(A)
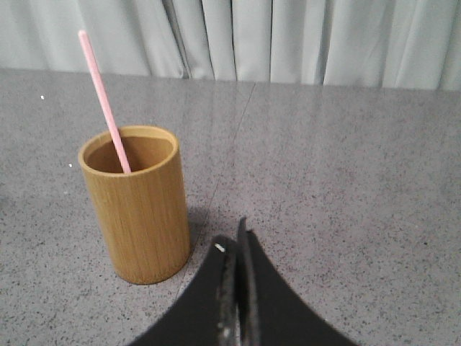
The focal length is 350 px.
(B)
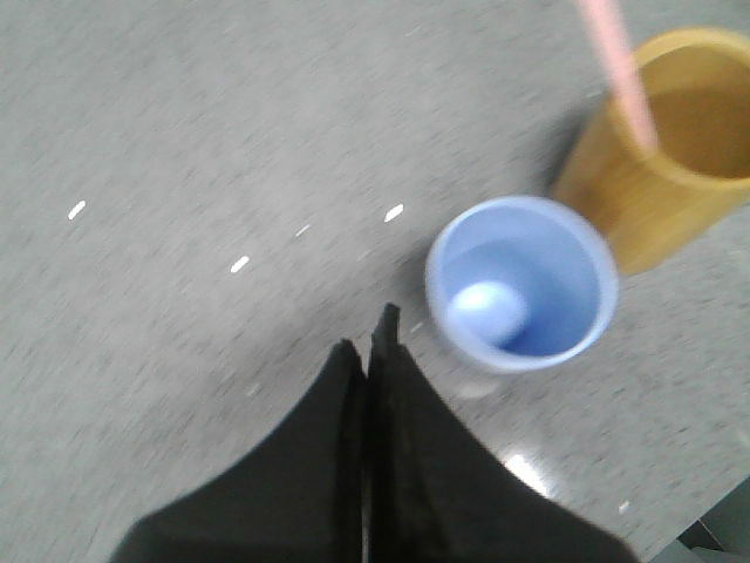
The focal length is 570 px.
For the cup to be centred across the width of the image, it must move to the left.
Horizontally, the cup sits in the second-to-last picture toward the left.
